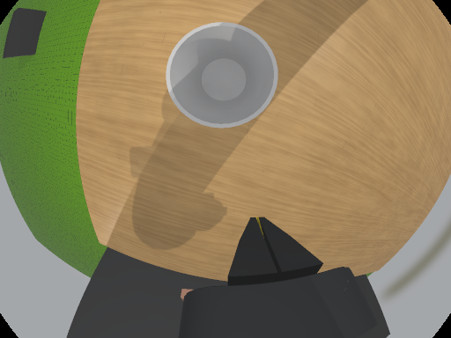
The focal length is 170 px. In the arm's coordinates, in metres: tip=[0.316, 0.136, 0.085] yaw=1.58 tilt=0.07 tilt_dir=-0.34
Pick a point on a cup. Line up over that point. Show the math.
Cup: at (222, 75)
Going straight down, the gripper lands at: (244, 164)
Error right in the image ≈ -0.027 m
Error up in the image ≈ 0.110 m
Image right, in the arm's axes = (cos(yaw), sin(yaw)) = (cos(1.58), sin(1.58)) = (-0.009, 1.000)
Image up, in the arm's axes = (-sin(yaw), cos(yaw)) = (-1.000, -0.009)
Move = error right · image right + error up · image up = -0.027 · (-0.009, 1.000) + 0.110 · (-1.000, -0.009) = (-0.110, -0.028) m
Goal = tip + move = (0.316, 0.136) + (-0.110, -0.028) = (0.206, 0.108) m
Distance to move = √((-0.110)² + (-0.028)²) = 0.114 m
Lined up already (within 0.02 m)? 0.114 ≥ 0.02, so no
